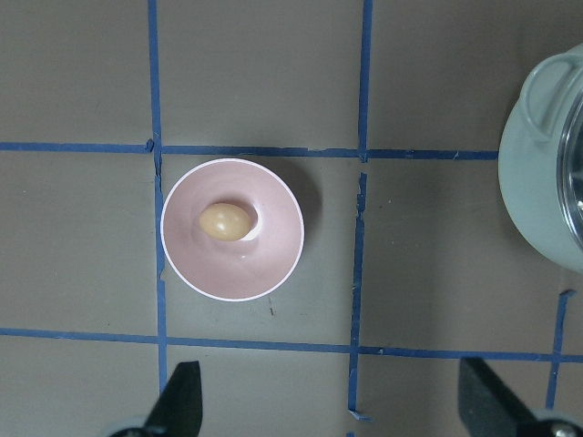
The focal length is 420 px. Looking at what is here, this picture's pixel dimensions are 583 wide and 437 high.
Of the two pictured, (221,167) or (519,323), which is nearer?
(221,167)

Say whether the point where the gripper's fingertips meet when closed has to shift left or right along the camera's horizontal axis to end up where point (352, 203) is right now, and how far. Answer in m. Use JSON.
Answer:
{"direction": "right", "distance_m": 0.055}

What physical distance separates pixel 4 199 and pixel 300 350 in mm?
411

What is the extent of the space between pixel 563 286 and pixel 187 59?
50.7 cm

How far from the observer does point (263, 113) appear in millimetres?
483

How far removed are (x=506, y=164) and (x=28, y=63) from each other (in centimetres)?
54.8

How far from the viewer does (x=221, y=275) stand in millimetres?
480

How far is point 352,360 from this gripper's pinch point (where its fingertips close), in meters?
0.384

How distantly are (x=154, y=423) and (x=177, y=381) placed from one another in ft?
0.066

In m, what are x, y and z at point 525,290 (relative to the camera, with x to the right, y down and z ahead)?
(0.269, 0.086, 0.493)

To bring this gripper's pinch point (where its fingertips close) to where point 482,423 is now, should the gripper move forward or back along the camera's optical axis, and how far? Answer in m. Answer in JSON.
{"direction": "back", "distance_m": 0.034}

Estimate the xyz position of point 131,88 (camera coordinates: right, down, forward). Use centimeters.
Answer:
(-19.0, -14.9, 48.8)

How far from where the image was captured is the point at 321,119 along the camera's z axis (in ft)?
1.573

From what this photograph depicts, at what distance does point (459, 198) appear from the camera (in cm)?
48.2

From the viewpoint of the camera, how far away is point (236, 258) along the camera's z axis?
0.502 m

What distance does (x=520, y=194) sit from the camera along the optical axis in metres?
0.418

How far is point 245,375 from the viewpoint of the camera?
53.3 cm

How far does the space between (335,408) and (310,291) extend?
15.6 centimetres

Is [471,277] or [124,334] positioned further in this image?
[124,334]

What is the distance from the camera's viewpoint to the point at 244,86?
479mm

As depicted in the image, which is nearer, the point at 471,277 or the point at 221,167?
the point at 221,167

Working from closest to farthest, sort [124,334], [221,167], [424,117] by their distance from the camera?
[221,167] → [424,117] → [124,334]

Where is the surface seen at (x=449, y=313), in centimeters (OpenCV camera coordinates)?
(18.4, 11.5, 50.3)

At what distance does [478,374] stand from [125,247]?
18.50 inches

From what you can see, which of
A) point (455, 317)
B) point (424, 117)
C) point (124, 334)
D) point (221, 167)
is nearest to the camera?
point (221, 167)

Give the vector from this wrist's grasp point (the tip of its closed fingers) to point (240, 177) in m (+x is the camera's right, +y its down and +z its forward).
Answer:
(-0.072, -0.103, 0.306)

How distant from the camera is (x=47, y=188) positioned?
1.681 feet
